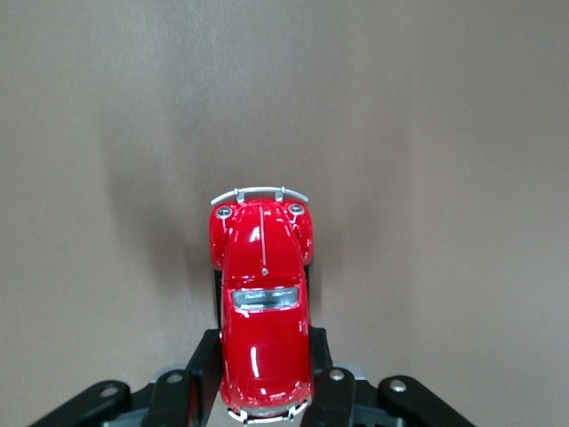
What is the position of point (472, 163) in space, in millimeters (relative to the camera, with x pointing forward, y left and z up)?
(172, -93, 27)

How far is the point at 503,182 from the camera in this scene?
0.578 feet

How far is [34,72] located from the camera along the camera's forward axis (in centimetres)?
14.2

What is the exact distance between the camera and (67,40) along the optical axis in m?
0.14

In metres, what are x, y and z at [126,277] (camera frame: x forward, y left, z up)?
(0.159, 0.074, -0.028)

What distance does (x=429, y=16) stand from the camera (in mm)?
158

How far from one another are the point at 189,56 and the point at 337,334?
0.15 m

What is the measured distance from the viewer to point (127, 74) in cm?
14.8

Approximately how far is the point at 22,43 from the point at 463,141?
200 mm

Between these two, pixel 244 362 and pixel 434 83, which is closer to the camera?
pixel 244 362

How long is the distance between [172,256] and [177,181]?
35 mm

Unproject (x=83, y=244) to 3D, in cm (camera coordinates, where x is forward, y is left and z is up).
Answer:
(15.4, 9.2, -1.2)

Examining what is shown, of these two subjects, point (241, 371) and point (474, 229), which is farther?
point (474, 229)

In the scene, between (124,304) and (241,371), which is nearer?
(241,371)

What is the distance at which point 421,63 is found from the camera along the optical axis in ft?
0.53

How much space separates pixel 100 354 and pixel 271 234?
0.11 meters

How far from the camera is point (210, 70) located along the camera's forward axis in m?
0.15

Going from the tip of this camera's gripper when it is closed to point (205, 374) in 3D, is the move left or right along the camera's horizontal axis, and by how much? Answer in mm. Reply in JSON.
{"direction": "left", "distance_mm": 20}

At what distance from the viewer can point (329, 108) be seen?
0.16 m

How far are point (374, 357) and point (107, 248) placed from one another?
14.4cm

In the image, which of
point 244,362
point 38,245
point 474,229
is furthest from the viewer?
point 474,229

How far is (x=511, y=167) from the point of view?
175 millimetres

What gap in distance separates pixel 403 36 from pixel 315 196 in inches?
3.32

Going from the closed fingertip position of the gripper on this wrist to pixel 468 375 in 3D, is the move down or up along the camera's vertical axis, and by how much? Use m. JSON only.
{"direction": "down", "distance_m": 0.027}

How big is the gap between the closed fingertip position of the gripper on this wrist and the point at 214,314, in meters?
0.03

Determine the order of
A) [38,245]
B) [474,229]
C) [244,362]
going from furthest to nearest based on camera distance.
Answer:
[474,229] → [38,245] → [244,362]

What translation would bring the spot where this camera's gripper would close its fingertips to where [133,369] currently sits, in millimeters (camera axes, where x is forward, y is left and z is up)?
(2, 64, -12)
